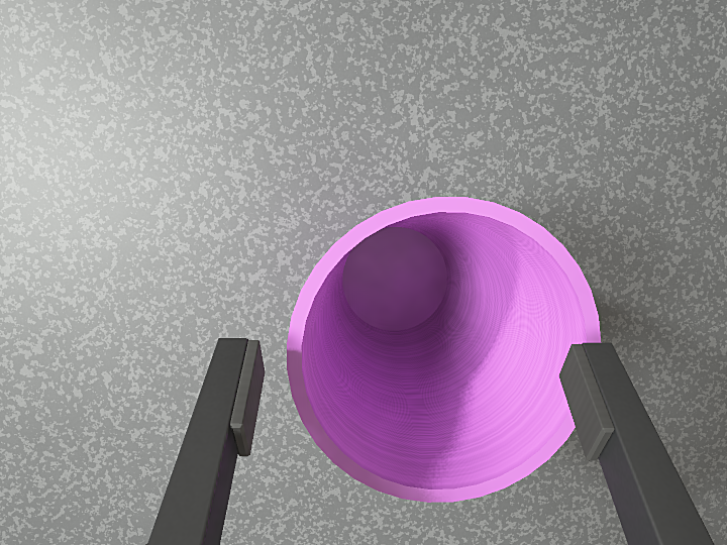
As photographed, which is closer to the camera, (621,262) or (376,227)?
(376,227)

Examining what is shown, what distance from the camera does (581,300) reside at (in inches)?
4.38

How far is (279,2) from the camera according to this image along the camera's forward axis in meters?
0.191

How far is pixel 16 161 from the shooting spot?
0.638 ft

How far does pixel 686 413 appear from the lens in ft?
0.734

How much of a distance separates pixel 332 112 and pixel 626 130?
0.363 feet

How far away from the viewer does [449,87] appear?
19.8 cm

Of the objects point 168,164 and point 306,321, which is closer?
point 306,321

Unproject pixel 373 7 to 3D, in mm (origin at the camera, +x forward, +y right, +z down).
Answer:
(193, 3, -94)

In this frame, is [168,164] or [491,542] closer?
[168,164]

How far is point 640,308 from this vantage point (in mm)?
216

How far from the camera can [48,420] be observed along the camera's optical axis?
0.688 ft

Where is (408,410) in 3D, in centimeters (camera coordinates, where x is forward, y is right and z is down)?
(14.8, 1.2, 3.8)

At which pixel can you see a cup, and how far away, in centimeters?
(439, 348), 18.1 centimeters

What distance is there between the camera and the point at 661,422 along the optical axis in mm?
224

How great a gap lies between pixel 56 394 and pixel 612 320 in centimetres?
21.9

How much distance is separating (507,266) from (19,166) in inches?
6.82

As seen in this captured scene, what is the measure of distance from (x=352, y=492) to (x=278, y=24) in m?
0.181
